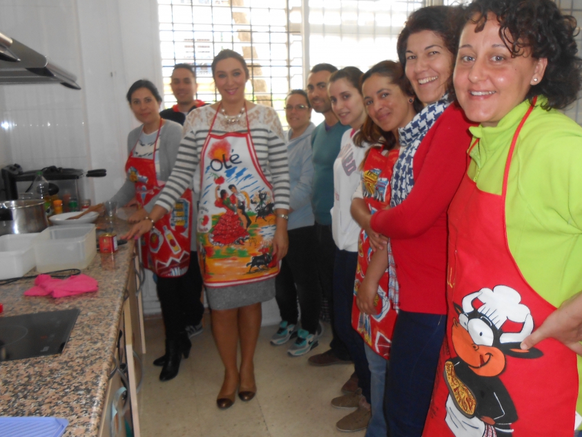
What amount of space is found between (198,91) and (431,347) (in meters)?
2.61

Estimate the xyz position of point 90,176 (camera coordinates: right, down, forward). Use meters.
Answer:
(-1.18, -0.24, 2.76)

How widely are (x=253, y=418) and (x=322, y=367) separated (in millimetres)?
587

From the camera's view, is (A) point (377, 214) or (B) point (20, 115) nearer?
(A) point (377, 214)

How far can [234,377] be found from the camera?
7.31 feet

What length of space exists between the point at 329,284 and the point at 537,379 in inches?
68.6

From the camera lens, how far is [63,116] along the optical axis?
2.92 metres

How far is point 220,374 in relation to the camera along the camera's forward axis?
8.21 ft

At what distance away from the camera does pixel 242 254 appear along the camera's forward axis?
80.1 inches

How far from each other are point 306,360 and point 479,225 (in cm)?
200

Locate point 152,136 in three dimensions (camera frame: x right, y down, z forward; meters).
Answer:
(-0.73, -0.43, 2.48)

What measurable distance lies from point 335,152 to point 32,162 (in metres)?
1.86

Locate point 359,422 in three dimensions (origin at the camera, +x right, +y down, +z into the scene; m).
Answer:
(0.30, 0.88, 2.01)

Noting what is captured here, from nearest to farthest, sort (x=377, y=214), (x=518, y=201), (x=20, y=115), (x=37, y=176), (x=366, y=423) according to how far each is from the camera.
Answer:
(x=518, y=201)
(x=377, y=214)
(x=366, y=423)
(x=37, y=176)
(x=20, y=115)

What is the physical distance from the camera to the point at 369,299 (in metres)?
1.45

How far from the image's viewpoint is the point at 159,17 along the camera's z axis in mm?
3067

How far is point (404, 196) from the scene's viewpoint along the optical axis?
3.98 feet

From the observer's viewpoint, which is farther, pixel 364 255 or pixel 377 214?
pixel 364 255

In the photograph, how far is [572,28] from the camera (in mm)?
787

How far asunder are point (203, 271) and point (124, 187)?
2.67 feet

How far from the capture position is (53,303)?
4.22ft

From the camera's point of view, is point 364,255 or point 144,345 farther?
point 144,345

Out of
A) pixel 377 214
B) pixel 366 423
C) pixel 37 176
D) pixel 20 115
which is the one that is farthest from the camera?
pixel 20 115
